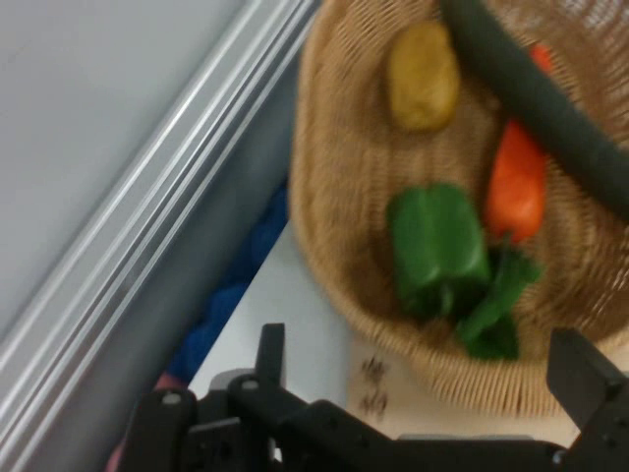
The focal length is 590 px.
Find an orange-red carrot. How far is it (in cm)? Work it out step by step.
Position in the image: (516, 192)
Edges: (492, 177), (544, 185)
Span in pixels = √((544 − 492)² + (185 − 177)²) = 53 px
True span ≈ 3.6 cm
Depth = focal length × true span / span in pixels = 590 × 3.6 / 53 = 40.1 cm
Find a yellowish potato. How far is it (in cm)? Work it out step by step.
Position in the image: (423, 74)
Edges: (419, 21), (426, 130)
Span in pixels = √((426 − 419)² + (130 − 21)²) = 109 px
True span ≈ 8.8 cm
Depth = focal length × true span / span in pixels = 590 × 8.8 / 109 = 47.6 cm
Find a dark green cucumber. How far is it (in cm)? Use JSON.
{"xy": [541, 93], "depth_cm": 43.6}
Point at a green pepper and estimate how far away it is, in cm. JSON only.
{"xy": [437, 247], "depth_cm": 39.2}
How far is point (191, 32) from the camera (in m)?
0.57
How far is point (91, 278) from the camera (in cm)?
49.3
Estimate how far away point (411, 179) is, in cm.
47.9
